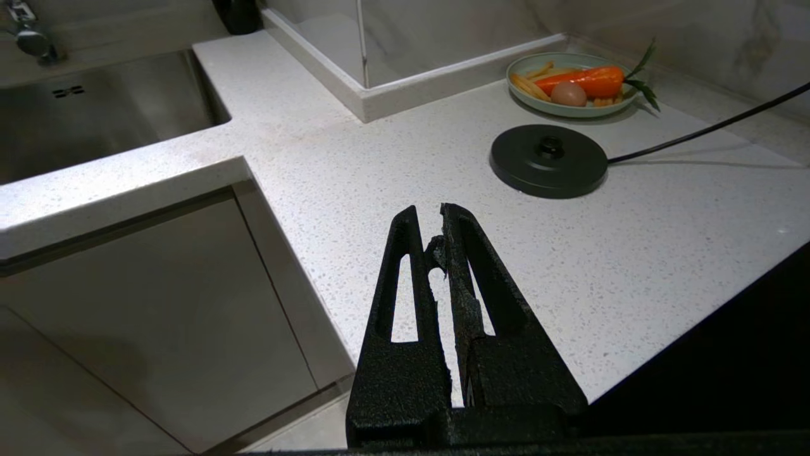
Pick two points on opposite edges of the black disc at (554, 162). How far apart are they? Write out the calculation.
Physical span ~ 13.9 cm
Edges: (491, 152), (605, 171)
Span in pixels = sqrt((605 - 491)**2 + (171 - 152)**2) = 116 px
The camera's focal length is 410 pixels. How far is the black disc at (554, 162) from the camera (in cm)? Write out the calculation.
Distance = focal length * physical span / span in pixels = 410 * 13.9 / 116 = 49.1 cm
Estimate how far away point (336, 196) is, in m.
0.493
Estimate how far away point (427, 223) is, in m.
0.454
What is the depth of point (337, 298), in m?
0.387
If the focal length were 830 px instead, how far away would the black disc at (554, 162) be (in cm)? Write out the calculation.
Distance = focal length * physical span / span in pixels = 830 * 13.9 / 116 = 99.5 cm
